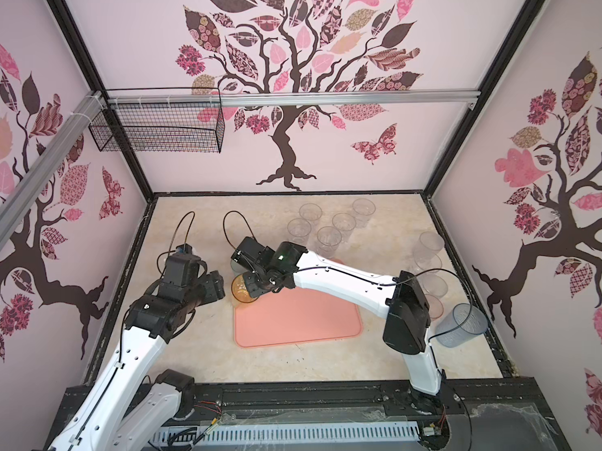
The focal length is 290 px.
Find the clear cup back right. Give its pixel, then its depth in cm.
(362, 208), 112.7 cm
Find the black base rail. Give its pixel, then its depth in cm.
(478, 402), 76.6 cm
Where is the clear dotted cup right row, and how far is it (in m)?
(432, 240), 1.007 m
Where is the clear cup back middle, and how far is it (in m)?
(345, 223), 1.091 m
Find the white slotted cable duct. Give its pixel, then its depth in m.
(395, 429), 0.724 m
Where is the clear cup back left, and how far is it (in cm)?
(309, 212), 112.9 cm
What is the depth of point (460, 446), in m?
0.712
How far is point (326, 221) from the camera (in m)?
1.137
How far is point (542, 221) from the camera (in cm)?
75.5
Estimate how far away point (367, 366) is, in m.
0.819
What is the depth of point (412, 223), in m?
1.139
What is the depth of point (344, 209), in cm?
118.7
